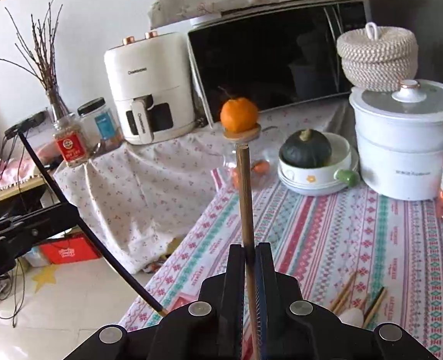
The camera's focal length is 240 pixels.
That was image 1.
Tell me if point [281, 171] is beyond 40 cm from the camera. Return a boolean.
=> true
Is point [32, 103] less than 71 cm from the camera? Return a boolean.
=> false
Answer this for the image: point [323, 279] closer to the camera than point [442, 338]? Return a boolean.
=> false
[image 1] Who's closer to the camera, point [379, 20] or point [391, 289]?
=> It's point [391, 289].
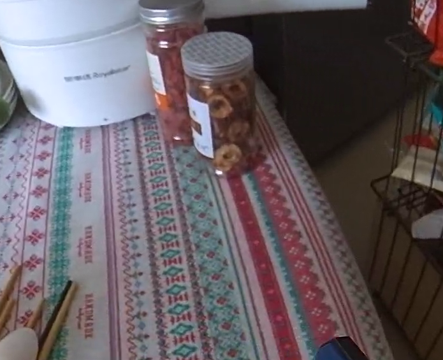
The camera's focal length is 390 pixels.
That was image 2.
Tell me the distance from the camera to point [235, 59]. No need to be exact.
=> Its depth is about 37 cm.
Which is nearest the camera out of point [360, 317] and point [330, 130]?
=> I'd say point [360, 317].
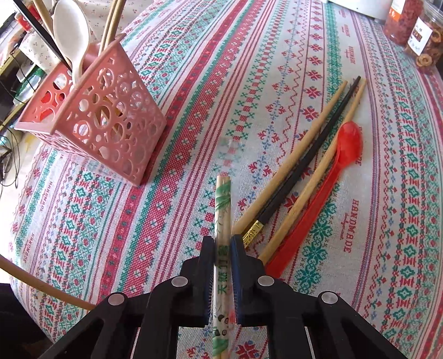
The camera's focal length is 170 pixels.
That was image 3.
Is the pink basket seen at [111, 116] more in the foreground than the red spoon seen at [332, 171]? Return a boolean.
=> true
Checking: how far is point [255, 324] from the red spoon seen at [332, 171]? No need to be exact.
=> They're about 12 cm apart.
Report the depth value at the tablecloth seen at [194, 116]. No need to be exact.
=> Roughly 18 cm.
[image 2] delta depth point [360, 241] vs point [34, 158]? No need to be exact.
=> Roughly 28 cm farther from the camera.
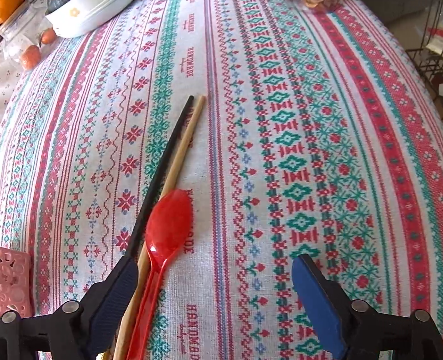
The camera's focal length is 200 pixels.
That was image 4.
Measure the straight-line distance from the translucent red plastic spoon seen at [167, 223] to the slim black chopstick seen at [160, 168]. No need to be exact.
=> That's roughly 4 cm.
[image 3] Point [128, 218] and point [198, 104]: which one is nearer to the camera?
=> It looks like point [128, 218] is nearer.
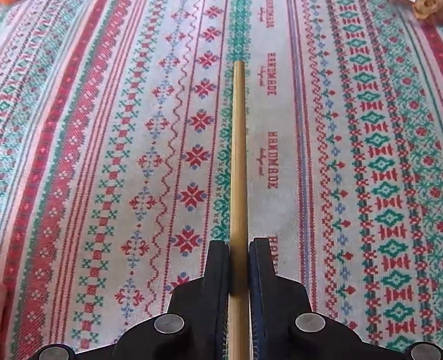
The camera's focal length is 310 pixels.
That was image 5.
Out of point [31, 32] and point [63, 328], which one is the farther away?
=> It's point [31, 32].
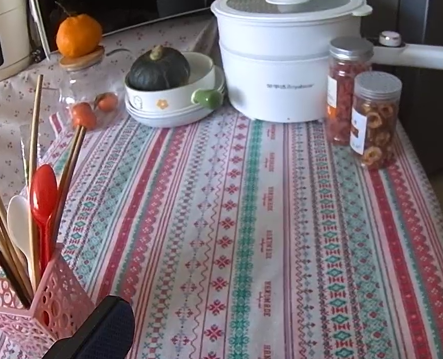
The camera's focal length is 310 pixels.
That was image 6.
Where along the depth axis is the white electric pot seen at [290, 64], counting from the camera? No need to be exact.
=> Approximately 50 cm.
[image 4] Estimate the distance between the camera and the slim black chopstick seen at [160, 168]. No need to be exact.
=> I'd estimate 16 cm.
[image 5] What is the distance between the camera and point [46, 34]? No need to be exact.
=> Estimated at 34 cm.
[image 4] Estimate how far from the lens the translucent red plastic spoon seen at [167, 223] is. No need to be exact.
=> It's roughly 14 cm from the lens.
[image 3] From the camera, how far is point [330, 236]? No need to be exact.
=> That's 13 cm.
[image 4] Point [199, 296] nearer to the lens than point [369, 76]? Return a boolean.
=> true
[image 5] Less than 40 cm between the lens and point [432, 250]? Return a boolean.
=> true
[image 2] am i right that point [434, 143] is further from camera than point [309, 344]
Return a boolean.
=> true
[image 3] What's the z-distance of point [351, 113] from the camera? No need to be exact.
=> Looks like 16 cm.
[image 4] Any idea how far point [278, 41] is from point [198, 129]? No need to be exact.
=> Straight line: 11 cm.
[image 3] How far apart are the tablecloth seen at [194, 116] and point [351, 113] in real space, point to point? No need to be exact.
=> ~15 cm
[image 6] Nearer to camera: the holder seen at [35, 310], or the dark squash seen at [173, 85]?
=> The holder is nearer.
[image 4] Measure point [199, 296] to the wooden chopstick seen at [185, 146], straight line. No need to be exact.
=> My estimate is 10 cm.
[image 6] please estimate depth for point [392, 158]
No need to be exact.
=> Depth: 49 cm.
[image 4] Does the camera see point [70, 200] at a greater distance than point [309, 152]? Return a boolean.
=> true
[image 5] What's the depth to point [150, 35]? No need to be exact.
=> I'd say 31 cm.
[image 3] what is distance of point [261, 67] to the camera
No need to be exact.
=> Close to 19 cm.
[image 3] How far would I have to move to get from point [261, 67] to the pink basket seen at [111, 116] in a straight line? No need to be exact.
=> Roughly 16 cm.
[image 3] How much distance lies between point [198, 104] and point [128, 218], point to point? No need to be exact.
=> About 12 cm, straight-line.
